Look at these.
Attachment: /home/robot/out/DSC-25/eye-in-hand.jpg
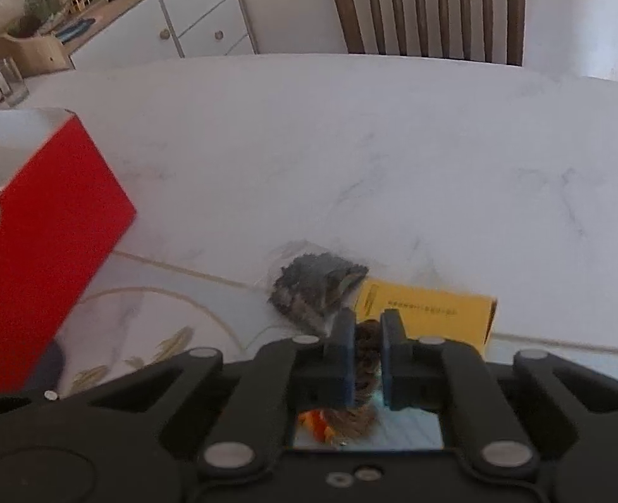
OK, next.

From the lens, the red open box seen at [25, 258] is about 296 mm away.
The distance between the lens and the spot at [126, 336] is 310 mm.
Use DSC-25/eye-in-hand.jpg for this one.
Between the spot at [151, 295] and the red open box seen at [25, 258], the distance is 100 mm.
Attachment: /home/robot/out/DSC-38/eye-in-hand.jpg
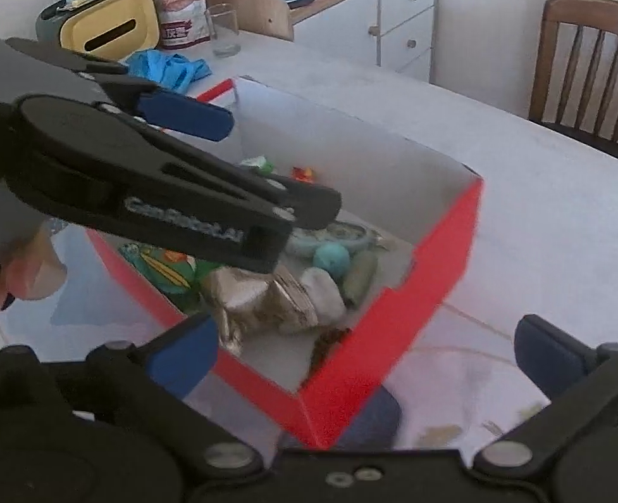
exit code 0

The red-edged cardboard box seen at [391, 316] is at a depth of 293 mm.
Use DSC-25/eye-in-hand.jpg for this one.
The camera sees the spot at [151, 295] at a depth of 329 mm.
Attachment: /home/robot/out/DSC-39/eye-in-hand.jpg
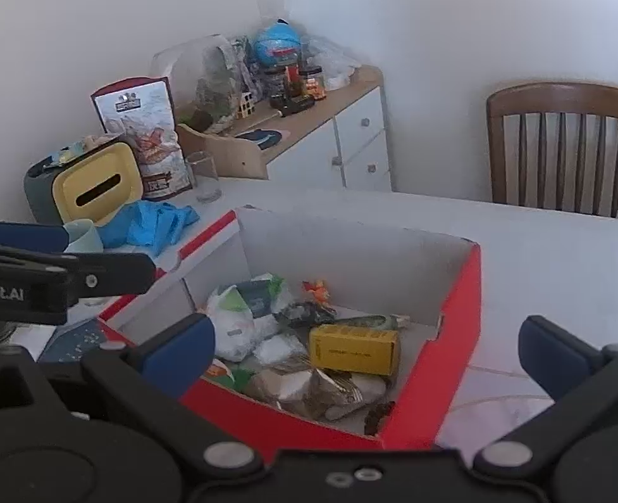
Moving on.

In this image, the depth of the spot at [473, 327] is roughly 407 mm.
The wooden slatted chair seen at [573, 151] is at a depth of 1064 mm.
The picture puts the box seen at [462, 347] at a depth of 380 mm.
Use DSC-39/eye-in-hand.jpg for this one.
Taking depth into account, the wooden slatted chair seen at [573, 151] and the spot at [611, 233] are 670 mm apart.
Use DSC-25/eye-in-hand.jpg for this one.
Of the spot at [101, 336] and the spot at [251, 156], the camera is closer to the spot at [101, 336].
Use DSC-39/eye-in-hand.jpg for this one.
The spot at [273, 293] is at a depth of 497 mm.
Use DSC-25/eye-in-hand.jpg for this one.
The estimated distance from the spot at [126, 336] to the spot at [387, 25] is 983 mm.
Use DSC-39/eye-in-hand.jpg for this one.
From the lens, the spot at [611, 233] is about 512 mm away.
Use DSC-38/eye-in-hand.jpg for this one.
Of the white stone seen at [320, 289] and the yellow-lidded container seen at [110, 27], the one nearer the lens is the white stone.
